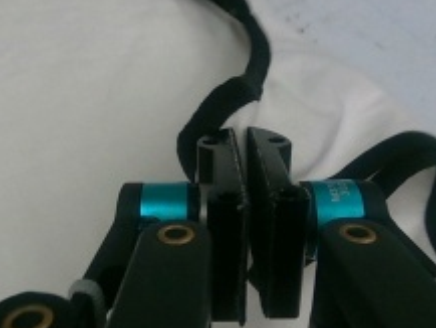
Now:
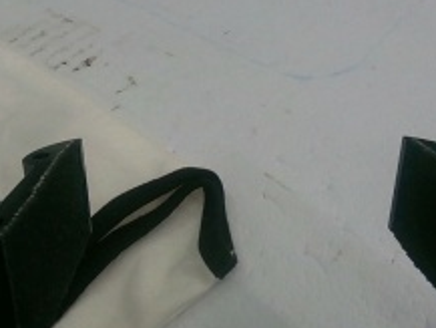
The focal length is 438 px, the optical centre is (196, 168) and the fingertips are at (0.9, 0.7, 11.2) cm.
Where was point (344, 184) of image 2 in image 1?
out of view
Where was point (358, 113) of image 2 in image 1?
out of view
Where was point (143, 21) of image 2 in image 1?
[349, 1]
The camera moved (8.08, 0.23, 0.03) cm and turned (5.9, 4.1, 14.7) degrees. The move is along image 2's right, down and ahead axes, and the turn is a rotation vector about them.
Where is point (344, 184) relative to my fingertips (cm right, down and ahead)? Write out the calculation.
In image 1: out of view, so can't triangulate
Estimated depth ≈ 18.4 cm
Right of the camera = (x - centre x) * depth / focal length = (344 - 196) * 18.4 / 438 = 6.2 cm
Down from the camera = (y - centre y) * depth / focal length = (184 - 168) * 18.4 / 438 = 0.7 cm
From the fingertips = (right, down, depth) - fingertips = (6.2, 0.7, 18.4) - (0.9, 0.7, 11.2) = (5.3, 0.0, 7.2) cm
Between the fingers? no
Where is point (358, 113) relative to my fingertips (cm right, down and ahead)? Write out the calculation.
In image 1: out of view, so can't triangulate
Estimated depth ≈ 21.2 cm
Right of the camera = (x - centre x) * depth / focal length = (358 - 196) * 21.2 / 438 = 7.8 cm
Down from the camera = (y - centre y) * depth / focal length = (113 - 168) * 21.2 / 438 = -2.7 cm
From the fingertips = (right, down, depth) - fingertips = (7.8, -2.7, 21.2) - (0.9, 0.7, 11.2) = (6.9, -3.4, 10.0) cm
Between the fingers? no
